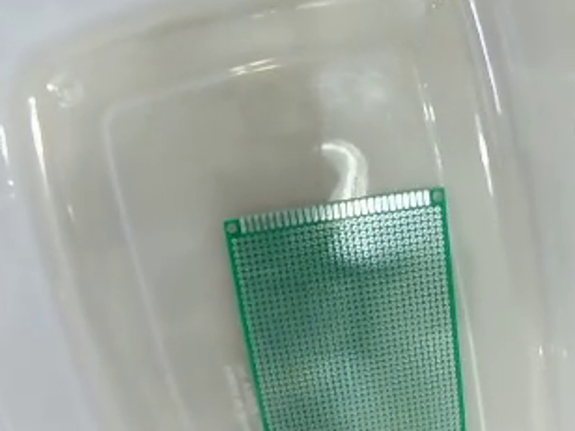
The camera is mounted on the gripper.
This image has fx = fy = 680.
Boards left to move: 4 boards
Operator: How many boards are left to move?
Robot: There are 4 boards left to move.
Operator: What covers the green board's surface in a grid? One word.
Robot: Holes
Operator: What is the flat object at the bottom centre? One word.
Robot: PCB
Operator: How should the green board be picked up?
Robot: Grip it gently by its edges, without scraping the metal contacts.
Operator: Tell me the distance from the viewpoint to the point near (348, 347). No need to be exact. Write numbers in words.
Robot: Twenty-five centimetres.
